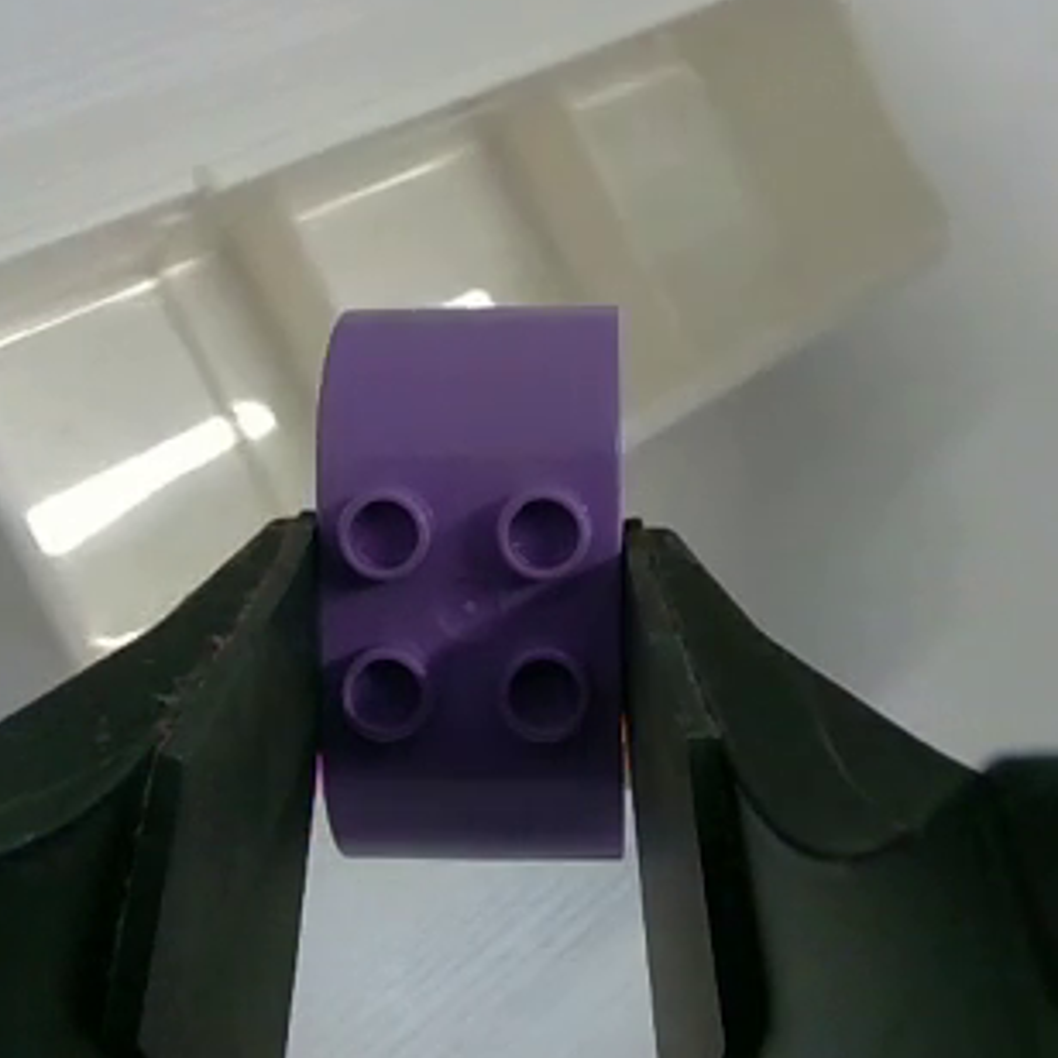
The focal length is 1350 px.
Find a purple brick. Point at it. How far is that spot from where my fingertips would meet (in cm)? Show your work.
Where the fingertips would meet: at (474, 554), depth ≈ 14.9 cm
Purple brick: at (465, 420), depth ≈ 13.9 cm
Ahead = object depth - fingertip depth = 13.9 - 14.9 = -1.0 cm
Right of the fingertips ≈ 0.0 cm
Down from the fingertips ≈ -1.5 cm
Distance = sqrt(ahead^2 + right^2 + down^2) = sqrt((-1.0)^2 + 0.0^2 + (-1.5)^2) = 1.8 cm
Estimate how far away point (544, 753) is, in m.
0.139
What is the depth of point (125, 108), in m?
0.340
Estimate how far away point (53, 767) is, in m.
0.082
